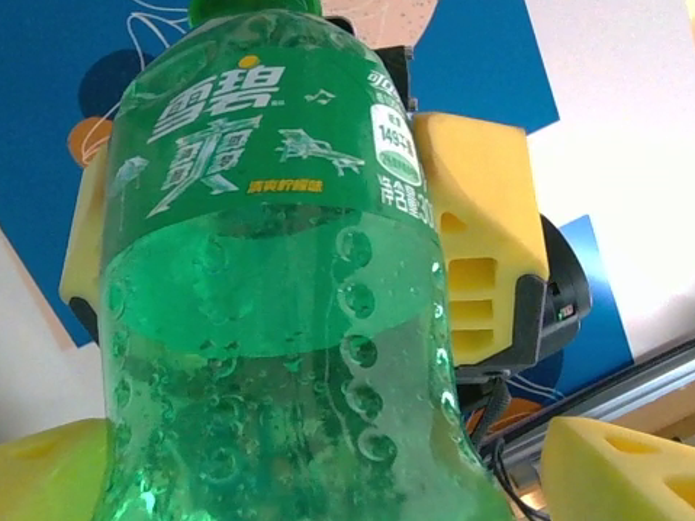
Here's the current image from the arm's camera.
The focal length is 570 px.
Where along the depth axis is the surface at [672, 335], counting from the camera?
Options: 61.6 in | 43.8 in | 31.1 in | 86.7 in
31.1 in

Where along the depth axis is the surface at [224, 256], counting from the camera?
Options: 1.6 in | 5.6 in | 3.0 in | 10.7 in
3.0 in

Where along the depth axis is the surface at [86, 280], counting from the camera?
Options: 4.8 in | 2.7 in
4.8 in

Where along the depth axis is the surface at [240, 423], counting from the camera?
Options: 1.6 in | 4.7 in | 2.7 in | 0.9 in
2.7 in

